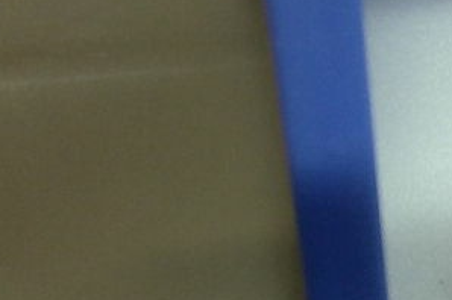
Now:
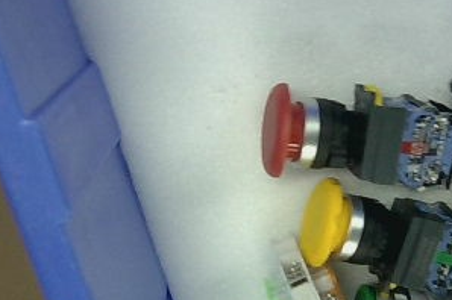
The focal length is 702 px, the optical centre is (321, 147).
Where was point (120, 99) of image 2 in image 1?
hidden
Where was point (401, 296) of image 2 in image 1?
out of view
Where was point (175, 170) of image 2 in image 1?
out of view
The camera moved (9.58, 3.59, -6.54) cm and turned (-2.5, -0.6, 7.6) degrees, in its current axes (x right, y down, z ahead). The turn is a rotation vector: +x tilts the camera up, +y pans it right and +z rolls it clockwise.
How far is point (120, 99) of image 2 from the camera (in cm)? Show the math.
Match in image 1: hidden, so can't triangulate
Estimated depth ~ 28.6 cm
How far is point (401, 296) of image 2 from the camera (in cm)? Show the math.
Match in image 1: out of view, so can't triangulate
Estimated depth ~ 30.1 cm
